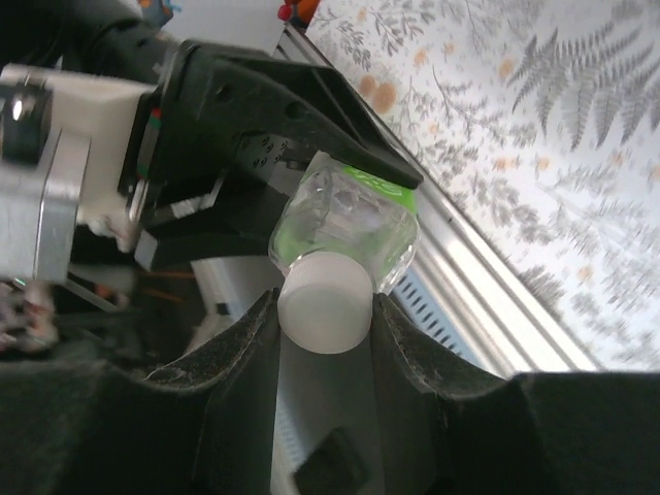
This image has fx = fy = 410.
### What's the range from the camera to the pale cap at (324,299)? A rough figure will do. Don't use digits.
One hundred thirty millimetres.

### Tell me the distance from the viewpoint to the spot at (438,143). A rough figure will do. Don't use digits.
Four hundred sixty-eight millimetres.

### distance from camera to the spot at (447,287)? A rough figure will do. Don't use digits.
Four hundred fifty-seven millimetres.

### For this image, determine the depth of the spot at (605,157). A rough figure will do. Don't use digits.
Three hundred forty-one millimetres.

### Where along the depth axis is the spot at (11,256), counting from the camera? A rough figure will do. Don't use digits.
One hundred twenty-four millimetres.

### Depth-wise, the spot at (394,58) or the spot at (194,402): which comes first?
The spot at (194,402).

### what depth is the spot at (131,229) at
A rough figure will do. Don't use digits.
One hundred eighty-six millimetres.

